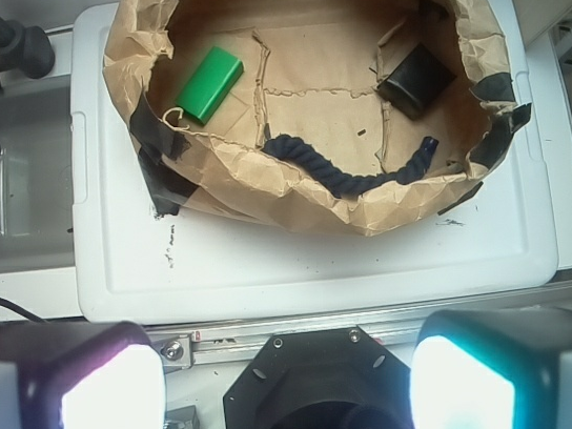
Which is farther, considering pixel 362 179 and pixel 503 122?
pixel 362 179

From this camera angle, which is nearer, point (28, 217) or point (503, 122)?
point (503, 122)

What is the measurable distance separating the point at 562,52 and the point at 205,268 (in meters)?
0.383

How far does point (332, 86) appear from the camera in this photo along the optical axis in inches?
11.95

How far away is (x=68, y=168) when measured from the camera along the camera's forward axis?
0.980 feet

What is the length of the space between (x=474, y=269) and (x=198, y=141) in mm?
242

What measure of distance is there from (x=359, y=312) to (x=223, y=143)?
0.180m

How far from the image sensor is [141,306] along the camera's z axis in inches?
11.12

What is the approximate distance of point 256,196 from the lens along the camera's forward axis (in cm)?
18.3

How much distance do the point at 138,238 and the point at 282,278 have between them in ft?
0.415

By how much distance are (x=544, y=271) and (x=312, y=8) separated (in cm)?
30.3

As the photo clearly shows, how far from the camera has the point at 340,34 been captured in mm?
307

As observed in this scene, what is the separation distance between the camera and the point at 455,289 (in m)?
0.282

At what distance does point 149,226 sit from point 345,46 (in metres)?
0.232

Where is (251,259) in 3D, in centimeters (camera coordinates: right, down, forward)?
(-2.8, 3.7, 28.6)

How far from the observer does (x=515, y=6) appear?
30.4 cm

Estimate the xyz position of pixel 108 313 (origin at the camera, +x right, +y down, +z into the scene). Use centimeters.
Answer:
(-14.9, 8.4, 28.2)

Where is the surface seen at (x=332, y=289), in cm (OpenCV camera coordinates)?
(3.8, 6.1, 28.3)

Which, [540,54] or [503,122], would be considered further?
[540,54]

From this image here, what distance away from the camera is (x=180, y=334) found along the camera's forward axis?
279 millimetres

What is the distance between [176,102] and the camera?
0.941 ft
